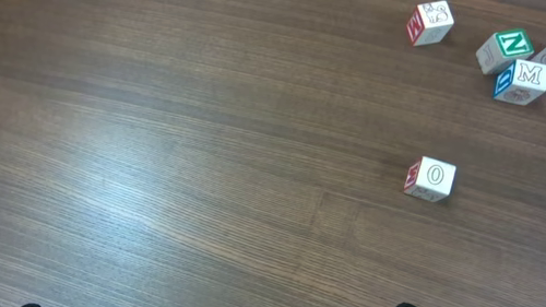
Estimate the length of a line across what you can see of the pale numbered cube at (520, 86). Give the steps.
True span ≈ 4.4 cm
Endpoints: (517, 104), (526, 60)
Span in pixels = sqrt((526 - 517)^2 + (104 - 60)^2) = 45 px
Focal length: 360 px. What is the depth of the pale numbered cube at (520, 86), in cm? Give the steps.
Depth = focal length * true span / span in pixels = 360 * 4.4 / 45 = 35.2 cm
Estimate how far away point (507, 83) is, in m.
0.363
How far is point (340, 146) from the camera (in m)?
0.377
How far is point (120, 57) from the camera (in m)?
0.426
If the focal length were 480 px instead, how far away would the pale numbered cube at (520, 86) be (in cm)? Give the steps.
Depth = focal length * true span / span in pixels = 480 * 4.4 / 45 = 46.9 cm
